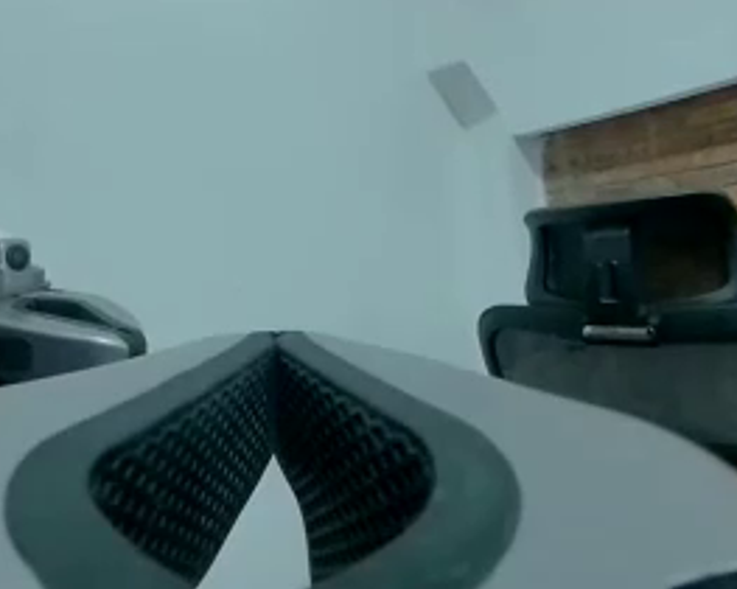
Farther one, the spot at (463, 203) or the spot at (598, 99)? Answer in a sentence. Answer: Between the spot at (463, 203) and the spot at (598, 99), the one lying at greater depth is the spot at (463, 203).
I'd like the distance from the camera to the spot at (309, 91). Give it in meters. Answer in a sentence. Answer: The depth of the spot at (309, 91) is 0.94 m.
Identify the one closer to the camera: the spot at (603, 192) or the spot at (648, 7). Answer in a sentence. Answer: Comparing the spot at (603, 192) with the spot at (648, 7), the nearer to the camera is the spot at (648, 7).
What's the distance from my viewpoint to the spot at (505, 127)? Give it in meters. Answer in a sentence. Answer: The depth of the spot at (505, 127) is 1.31 m.
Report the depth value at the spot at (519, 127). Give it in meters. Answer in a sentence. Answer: The camera depth at the spot at (519, 127) is 1.30 m.
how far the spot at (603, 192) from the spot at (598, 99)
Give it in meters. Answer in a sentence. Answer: The estimated distance from the spot at (598, 99) to the spot at (603, 192) is 0.30 m.
